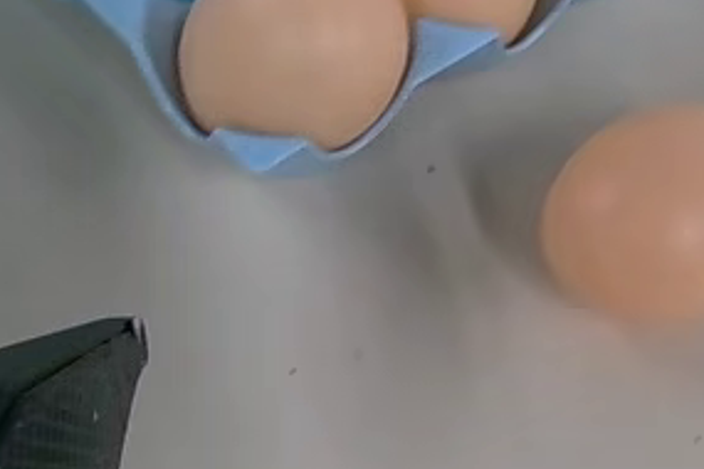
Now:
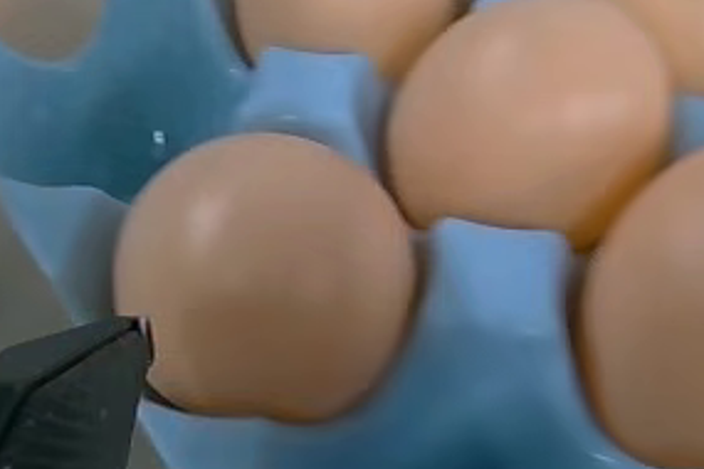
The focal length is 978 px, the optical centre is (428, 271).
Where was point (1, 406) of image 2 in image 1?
on the gripper
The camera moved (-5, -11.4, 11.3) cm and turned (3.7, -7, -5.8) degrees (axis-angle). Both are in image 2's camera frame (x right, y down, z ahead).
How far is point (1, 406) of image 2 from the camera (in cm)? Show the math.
In image 1: it moves with the camera, so can't triangulate
Depth: about 7.2 cm
